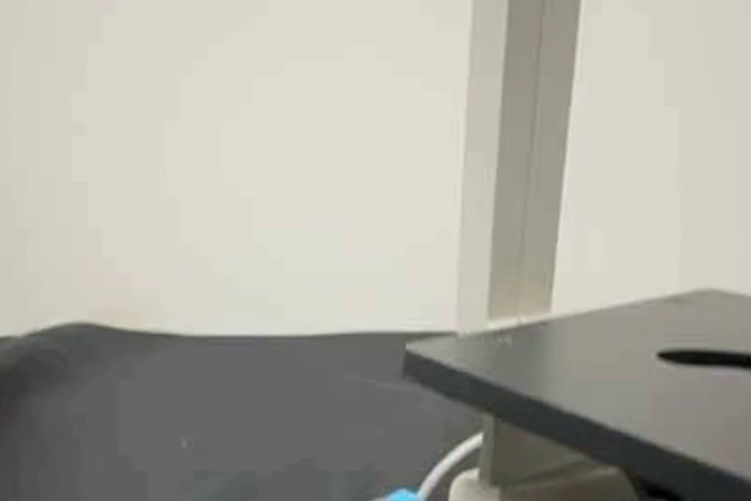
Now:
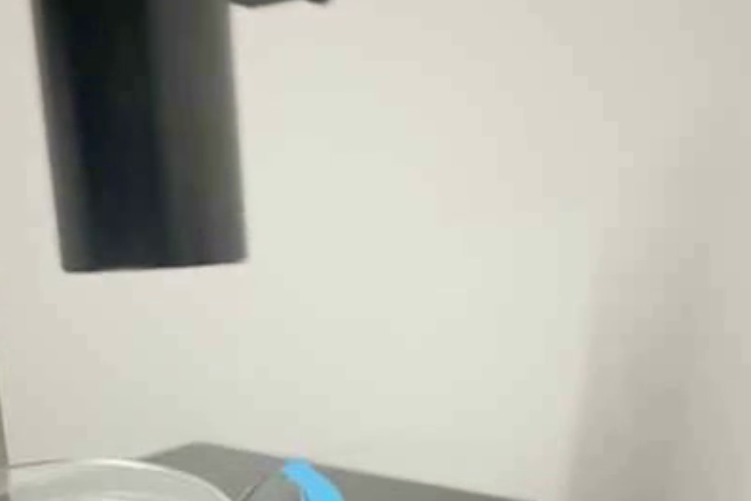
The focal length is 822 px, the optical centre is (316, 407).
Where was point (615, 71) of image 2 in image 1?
out of view
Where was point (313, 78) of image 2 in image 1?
out of view
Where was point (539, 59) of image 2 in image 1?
out of view
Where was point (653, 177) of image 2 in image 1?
out of view
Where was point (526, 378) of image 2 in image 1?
out of view
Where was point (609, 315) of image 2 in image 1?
out of view
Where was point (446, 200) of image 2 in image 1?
out of view
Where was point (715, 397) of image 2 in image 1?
out of view
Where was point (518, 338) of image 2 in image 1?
out of view
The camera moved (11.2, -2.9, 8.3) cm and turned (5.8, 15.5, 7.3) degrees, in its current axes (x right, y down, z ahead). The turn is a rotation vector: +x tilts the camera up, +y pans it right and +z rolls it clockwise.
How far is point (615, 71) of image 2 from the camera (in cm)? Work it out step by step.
In image 1: out of view, so can't triangulate
Estimated depth: about 35.2 cm
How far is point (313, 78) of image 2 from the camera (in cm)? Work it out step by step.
In image 1: out of view, so can't triangulate
Estimated depth: about 41.9 cm
